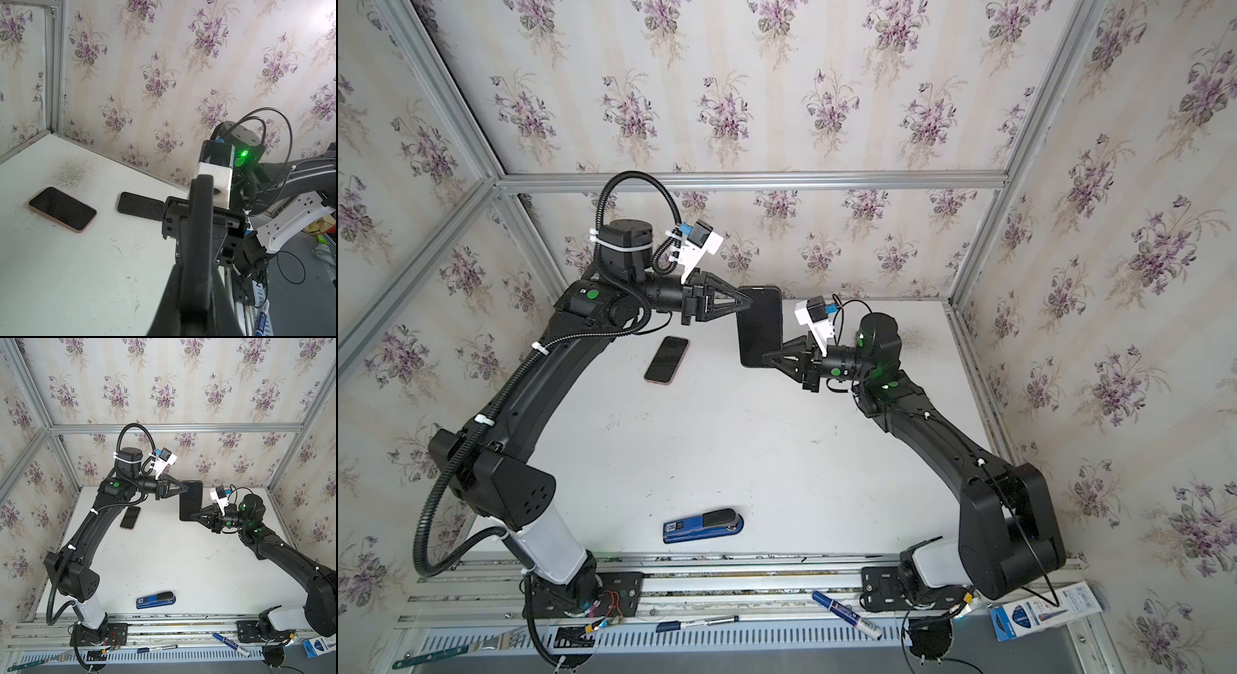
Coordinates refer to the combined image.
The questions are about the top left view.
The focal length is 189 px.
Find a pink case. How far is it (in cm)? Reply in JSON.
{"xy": [62, 208], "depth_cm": 49.8}
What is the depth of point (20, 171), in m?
0.531
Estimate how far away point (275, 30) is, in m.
0.557
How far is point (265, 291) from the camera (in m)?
0.595
